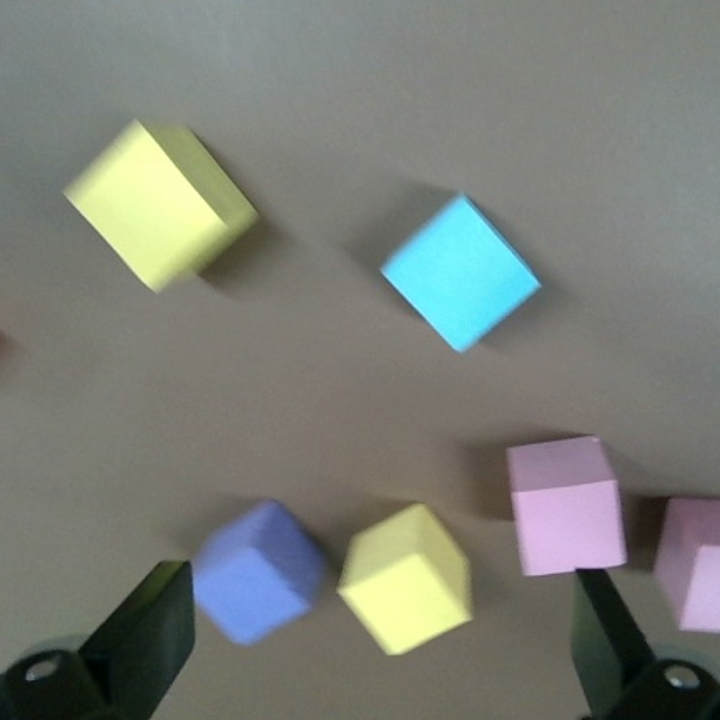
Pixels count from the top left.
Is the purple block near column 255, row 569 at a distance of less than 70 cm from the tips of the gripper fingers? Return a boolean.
true
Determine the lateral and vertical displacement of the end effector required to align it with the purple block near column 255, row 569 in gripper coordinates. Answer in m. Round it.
left by 0.10 m and down by 0.09 m
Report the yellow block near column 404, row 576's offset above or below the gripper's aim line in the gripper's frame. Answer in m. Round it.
down by 0.09 m
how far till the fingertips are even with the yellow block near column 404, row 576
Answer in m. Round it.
0.23 m
